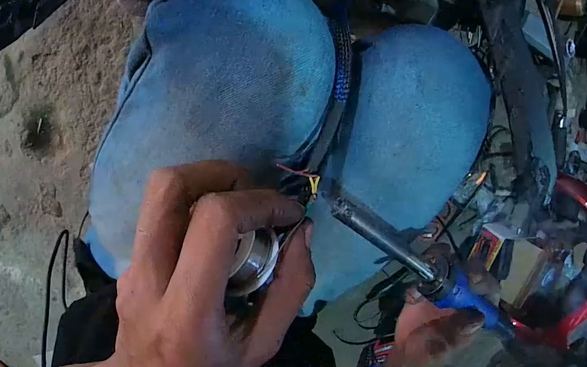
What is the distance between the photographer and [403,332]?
327 millimetres

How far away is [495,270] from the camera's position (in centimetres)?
74.8

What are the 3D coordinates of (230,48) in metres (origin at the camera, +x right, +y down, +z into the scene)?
(-0.027, -0.060, 0.151)

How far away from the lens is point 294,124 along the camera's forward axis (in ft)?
0.574

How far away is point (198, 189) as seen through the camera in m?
0.141

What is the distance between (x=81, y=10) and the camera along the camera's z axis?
1.627 feet

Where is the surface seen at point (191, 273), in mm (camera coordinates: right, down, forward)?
(-36, 34, 126)

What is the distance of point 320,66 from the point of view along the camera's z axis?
0.166 m

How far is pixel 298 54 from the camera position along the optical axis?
0.520ft

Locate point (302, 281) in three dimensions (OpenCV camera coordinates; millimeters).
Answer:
(6, 47, 171)

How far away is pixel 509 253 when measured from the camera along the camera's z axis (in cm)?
75.6

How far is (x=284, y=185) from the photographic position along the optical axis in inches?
7.30
